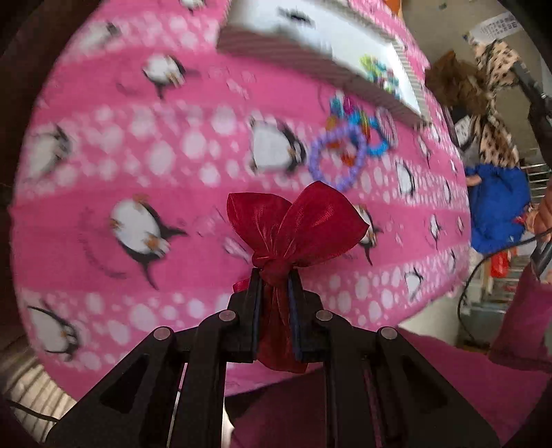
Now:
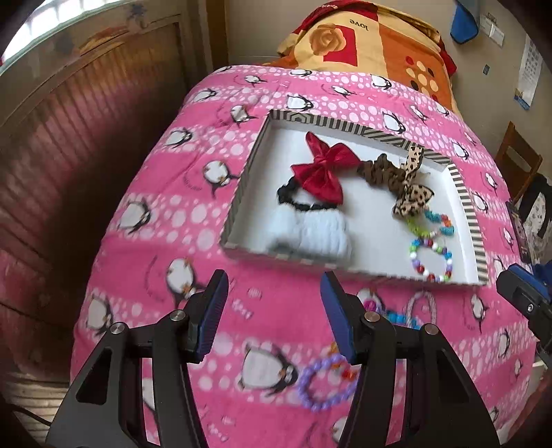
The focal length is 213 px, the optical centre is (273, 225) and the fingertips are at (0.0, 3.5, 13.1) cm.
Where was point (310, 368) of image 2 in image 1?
[315, 146]
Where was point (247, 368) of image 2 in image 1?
[256, 146]
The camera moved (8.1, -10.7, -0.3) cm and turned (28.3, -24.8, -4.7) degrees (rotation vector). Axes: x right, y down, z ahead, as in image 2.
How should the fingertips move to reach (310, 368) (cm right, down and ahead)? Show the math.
Same point in image 1: (315, 146)
Lens distortion: large, but it mostly cancels out here
With the camera's turn undone = (315, 146) rotated by (-28.3, 24.8, 4.7) degrees = (426, 260)
Shift in x = 426 - 310 = 116 px
Pixels from centre = 426 - 273 = 153 px
Depth = (focal length · move right - pixels from centre · move ahead) / shift = (213 · 8.1 - 153 · (-0.3)) / 116 = (1725.3 - (-45.9)) / 116 = 1771.2 / 116 = 15.3 cm
Right of the camera ≈ 3.2 cm
Down from the camera ≈ 12.4 cm
Offset = (right, down, depth) - fingertips = (3.2, 12.4, 15.3) - (0.0, 3.5, 13.1) = (3.2, 8.9, 2.2) cm
Is that point where the fingertips would close? no
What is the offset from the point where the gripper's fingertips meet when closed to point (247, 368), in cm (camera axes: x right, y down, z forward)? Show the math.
Same point in image 1: (256, 146)
Lens distortion: too large to triangulate
Depth by eye ≈ 15.8 cm
Right of the camera ≈ -2.3 cm
Down from the camera ≈ 12.7 cm
Offset = (right, down, depth) - fingertips = (-2.3, 12.7, 15.8) - (0.0, 3.5, 13.1) = (-2.3, 9.2, 2.7) cm
Is that point where the fingertips would close? no
